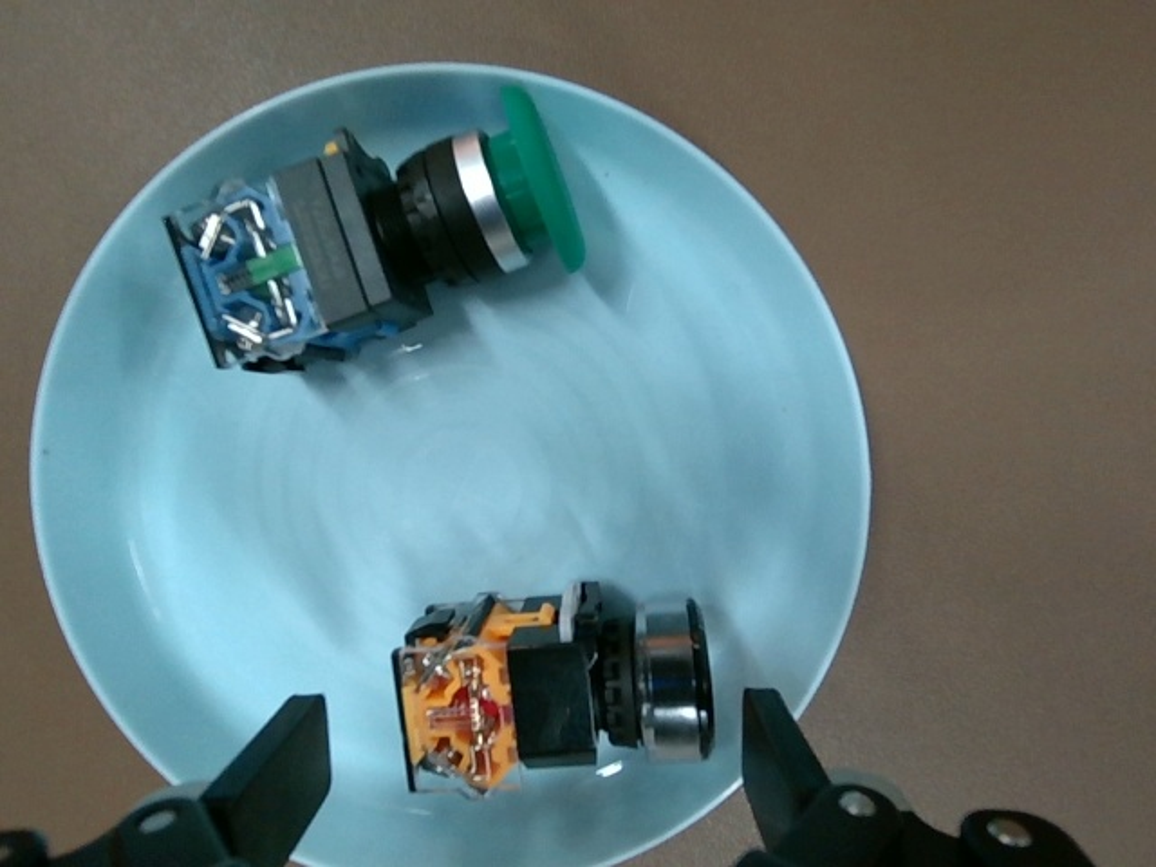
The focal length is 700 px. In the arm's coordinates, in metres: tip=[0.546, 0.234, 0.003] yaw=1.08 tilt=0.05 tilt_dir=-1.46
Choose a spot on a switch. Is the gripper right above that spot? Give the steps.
Switch: pixel (551, 698)
Spot straight below the gripper: (539, 705)
Gap right in the picture ≈ 0.005 m
Gap up in the picture ≈ 0.012 m
Picture right, in the arm's axes = (cos(yaw), sin(yaw)) = (cos(1.08), sin(1.08)) = (0.471, 0.882)
Picture up, in the arm's axes = (-sin(yaw), cos(yaw)) = (-0.882, 0.471)
Move = gap right · picture right + gap up · picture up = 0.005 · (0.471, 0.882) + 0.012 · (-0.882, 0.471) = (-0.008, 0.010) m
Goal = tip + move = (0.546, 0.234) + (-0.008, 0.010) = (0.538, 0.244) m
Length of the move = √((-0.008)² + 0.010²) = 0.013 m
Lined up (within 0.02 m)? 0.013 < 0.02, so yes
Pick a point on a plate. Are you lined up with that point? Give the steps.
Plate: pixel (595, 450)
Spot straight below the gripper: (539, 705)
Gap right in the picture ≈ 0.014 m
Gap up in the picture ≈ 0.059 m
Picture right, in the arm's axes = (cos(yaw), sin(yaw)) = (cos(1.08), sin(1.08)) = (0.471, 0.882)
Picture up, in the arm's axes = (-sin(yaw), cos(yaw)) = (-0.882, 0.471)
Move = gap right · picture right + gap up · picture up = 0.014 · (0.471, 0.882) + 0.059 · (-0.882, 0.471) = (-0.045, 0.040) m
Goal = tip + move = (0.546, 0.234) + (-0.045, 0.040) = (0.501, 0.274) m
Length of the move = √((-0.045)² + 0.040²) = 0.060 m
Lined up (within 0.02 m)? 0.060 ≥ 0.02, so no
